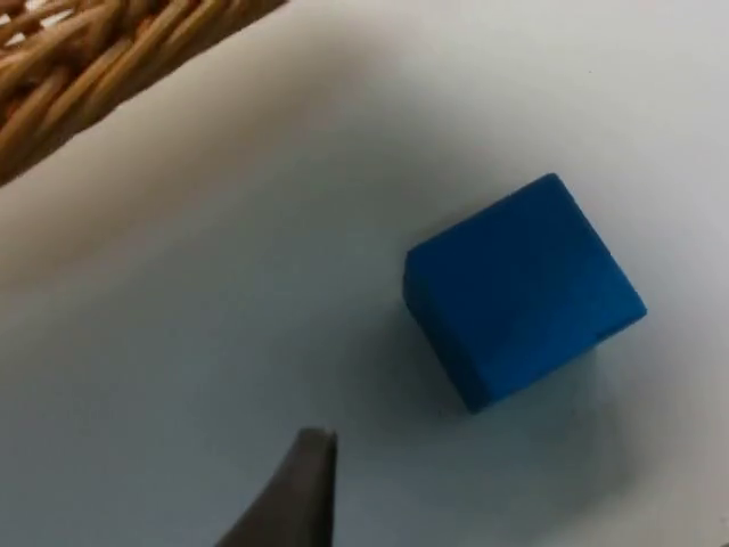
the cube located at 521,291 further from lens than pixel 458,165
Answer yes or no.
No.
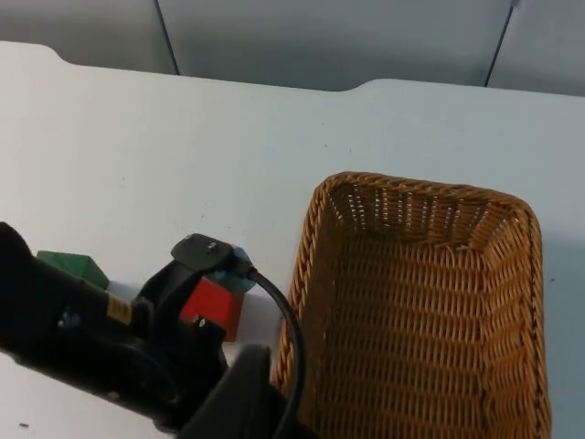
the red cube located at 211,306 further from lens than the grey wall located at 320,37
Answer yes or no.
No.
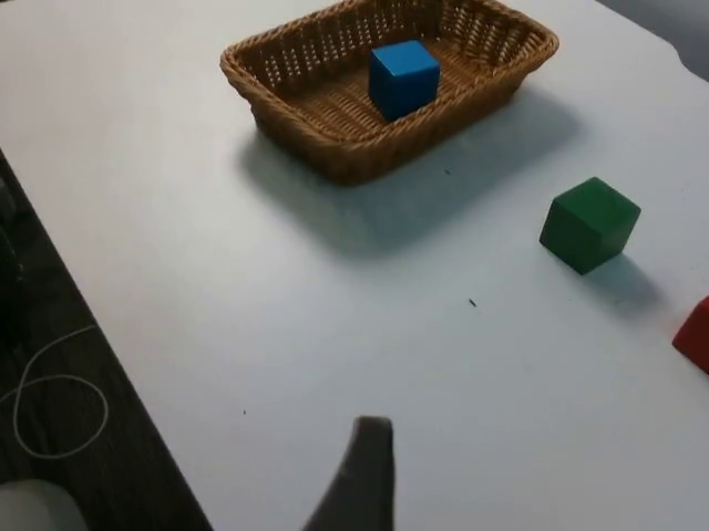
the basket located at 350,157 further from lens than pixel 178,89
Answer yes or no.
No.
